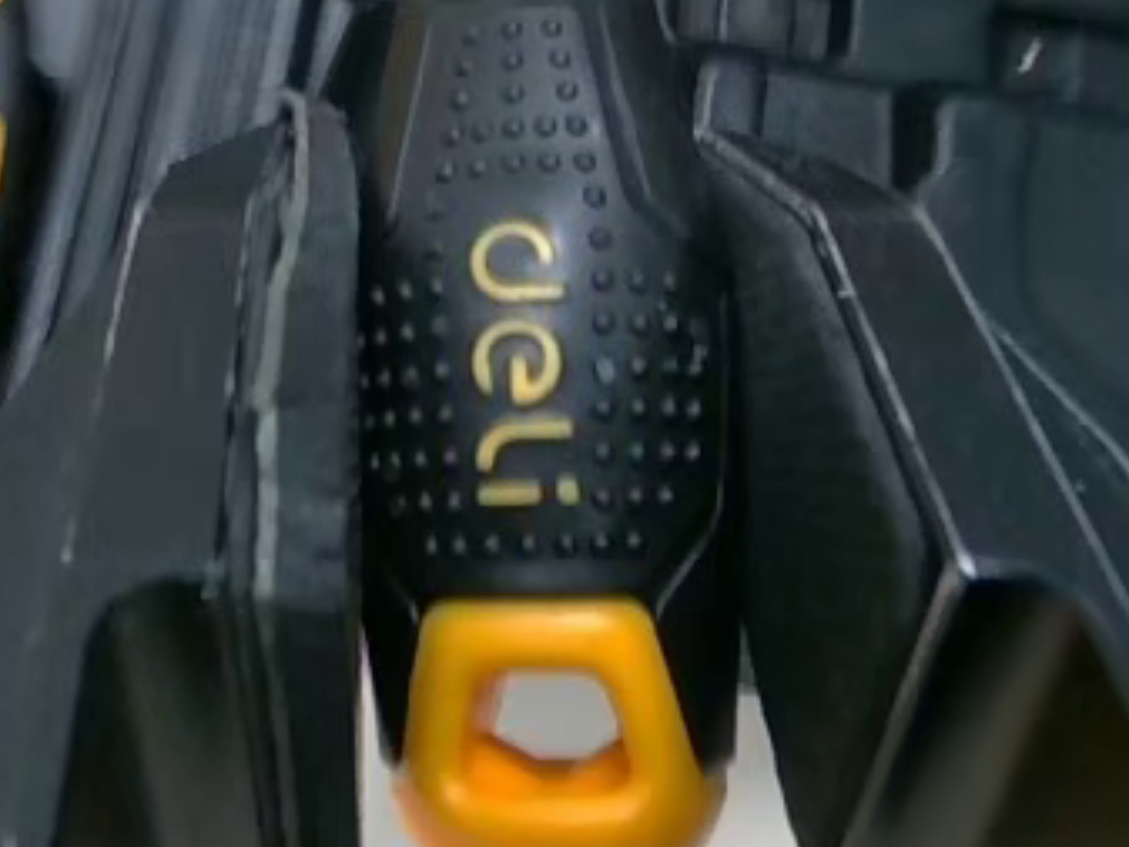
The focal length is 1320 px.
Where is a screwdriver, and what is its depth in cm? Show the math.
Position in the image: (544, 272)
Opposite edges: (369, 170), (697, 164)
Apparent size = sqrt((697 - 369)^2 + (170 - 164)^2) = 328 px
Physical size ≈ 2.0 cm
Depth = focal length * physical size / apparent size = 1320 * 2.0 / 328 = 8.0 cm
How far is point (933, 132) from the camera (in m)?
0.170
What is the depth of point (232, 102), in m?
0.151
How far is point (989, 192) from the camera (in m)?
0.170
